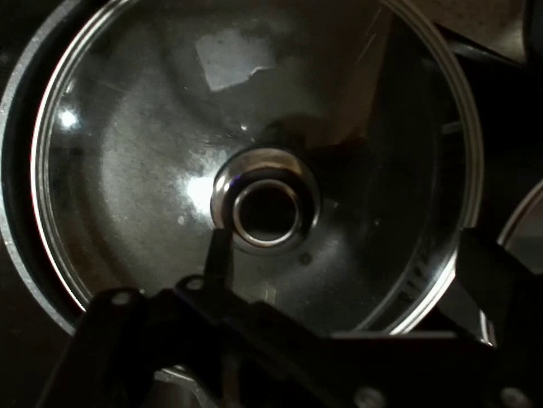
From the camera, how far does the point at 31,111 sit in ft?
0.733

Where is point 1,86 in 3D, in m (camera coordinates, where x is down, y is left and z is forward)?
(-0.079, 0.182, 0.281)

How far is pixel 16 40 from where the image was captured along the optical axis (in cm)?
27.7

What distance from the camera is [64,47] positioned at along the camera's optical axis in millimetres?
215

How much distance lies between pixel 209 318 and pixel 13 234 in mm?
174

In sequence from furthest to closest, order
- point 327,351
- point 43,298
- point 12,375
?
point 12,375
point 43,298
point 327,351

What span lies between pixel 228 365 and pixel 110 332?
2.8 cm

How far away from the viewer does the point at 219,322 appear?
0.095m

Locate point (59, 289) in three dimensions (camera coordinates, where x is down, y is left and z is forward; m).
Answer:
(0.049, 0.121, 0.236)

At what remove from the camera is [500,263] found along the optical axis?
0.429 feet

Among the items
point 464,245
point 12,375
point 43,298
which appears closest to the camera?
point 464,245

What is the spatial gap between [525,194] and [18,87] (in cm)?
29.5

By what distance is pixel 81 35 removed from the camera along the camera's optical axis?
214mm

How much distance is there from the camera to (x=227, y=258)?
0.133 metres

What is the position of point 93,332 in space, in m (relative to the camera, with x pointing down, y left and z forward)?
(0.029, 0.041, 0.094)

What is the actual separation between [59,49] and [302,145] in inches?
6.04

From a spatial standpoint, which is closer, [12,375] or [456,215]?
[456,215]

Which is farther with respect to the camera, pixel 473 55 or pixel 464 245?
pixel 473 55

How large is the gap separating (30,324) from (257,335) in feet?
0.980

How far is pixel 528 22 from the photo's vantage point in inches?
14.54

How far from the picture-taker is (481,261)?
0.141m

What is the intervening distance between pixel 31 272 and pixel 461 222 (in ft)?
0.785

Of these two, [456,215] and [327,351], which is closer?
[327,351]
